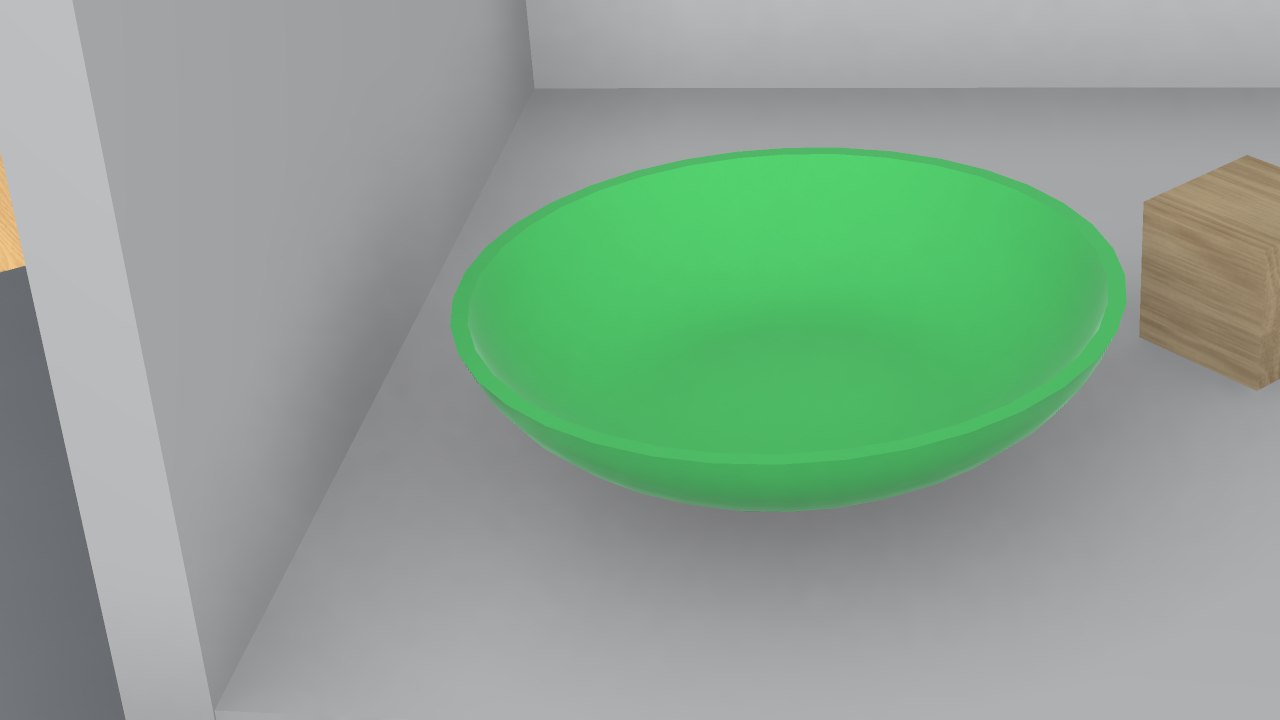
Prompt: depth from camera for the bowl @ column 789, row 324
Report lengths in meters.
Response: 0.448 m

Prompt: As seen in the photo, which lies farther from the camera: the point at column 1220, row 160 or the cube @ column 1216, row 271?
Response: The point at column 1220, row 160

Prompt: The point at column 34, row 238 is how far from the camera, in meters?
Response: 0.327 m

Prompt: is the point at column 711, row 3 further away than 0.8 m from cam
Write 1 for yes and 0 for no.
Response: 0

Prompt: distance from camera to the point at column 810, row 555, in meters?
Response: 0.388 m

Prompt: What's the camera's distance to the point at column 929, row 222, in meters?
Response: 0.452 m

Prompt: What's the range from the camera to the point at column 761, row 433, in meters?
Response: 0.414 m

